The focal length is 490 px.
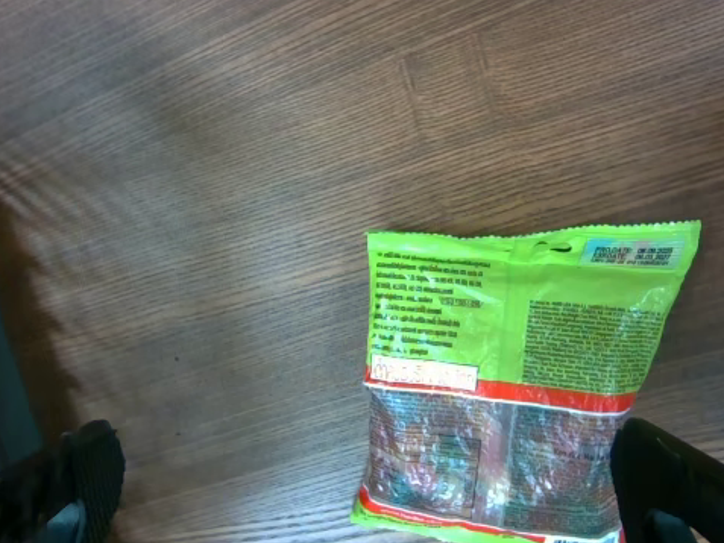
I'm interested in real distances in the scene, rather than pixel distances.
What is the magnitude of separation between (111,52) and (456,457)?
0.898 feet

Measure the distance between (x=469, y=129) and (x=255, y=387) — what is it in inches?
6.99

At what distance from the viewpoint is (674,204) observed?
9.05 inches

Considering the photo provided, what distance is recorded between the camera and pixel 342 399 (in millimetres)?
267

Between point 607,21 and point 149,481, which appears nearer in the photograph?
point 607,21

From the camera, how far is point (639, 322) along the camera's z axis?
21.2 cm

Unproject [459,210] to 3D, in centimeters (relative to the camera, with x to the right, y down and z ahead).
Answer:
(4.9, -3.1, 24.6)

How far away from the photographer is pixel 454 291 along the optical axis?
22.4 cm

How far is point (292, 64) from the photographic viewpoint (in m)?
0.249

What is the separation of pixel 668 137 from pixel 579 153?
0.041m

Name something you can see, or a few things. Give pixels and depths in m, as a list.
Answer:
- bright green plastic snack bag (492,348): 0.222 m

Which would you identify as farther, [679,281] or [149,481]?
[149,481]

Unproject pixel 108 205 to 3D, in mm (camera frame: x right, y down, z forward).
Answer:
(-140, -37, 274)

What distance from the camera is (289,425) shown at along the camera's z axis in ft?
0.898

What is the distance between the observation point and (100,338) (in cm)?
28.5

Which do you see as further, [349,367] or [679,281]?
[349,367]

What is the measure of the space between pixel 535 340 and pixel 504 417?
39 millimetres

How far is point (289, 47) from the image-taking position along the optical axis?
0.249m
